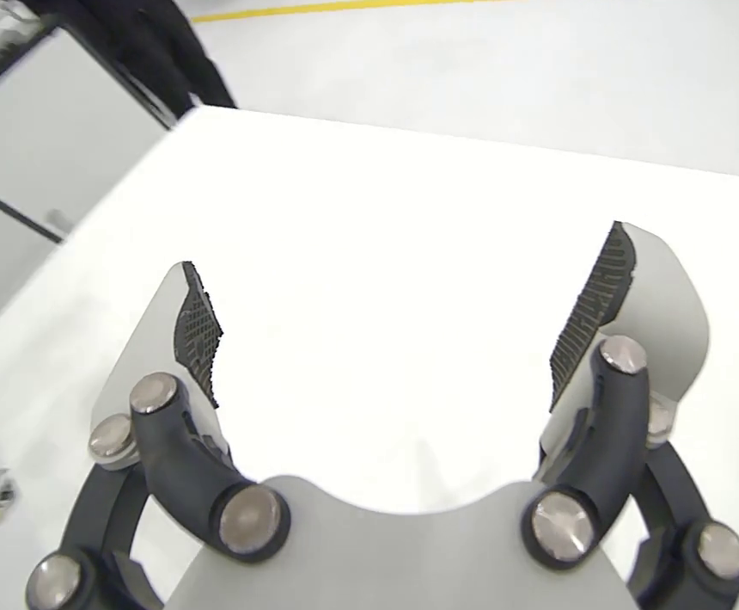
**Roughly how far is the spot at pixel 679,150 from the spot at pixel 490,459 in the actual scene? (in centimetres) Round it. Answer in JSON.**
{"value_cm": 113}

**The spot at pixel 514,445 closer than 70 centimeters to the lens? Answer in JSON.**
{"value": true}

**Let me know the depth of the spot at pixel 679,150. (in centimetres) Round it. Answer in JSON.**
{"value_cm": 97}

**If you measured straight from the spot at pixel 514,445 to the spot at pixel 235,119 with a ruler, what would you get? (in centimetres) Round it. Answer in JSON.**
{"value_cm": 69}

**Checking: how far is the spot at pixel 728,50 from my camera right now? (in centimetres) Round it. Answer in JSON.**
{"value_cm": 100}

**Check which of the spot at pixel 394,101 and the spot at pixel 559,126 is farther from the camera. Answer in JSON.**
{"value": "spot at pixel 394,101"}

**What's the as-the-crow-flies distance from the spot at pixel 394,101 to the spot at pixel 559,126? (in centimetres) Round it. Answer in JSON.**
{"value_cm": 72}

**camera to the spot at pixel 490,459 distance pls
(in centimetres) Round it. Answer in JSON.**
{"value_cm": 31}

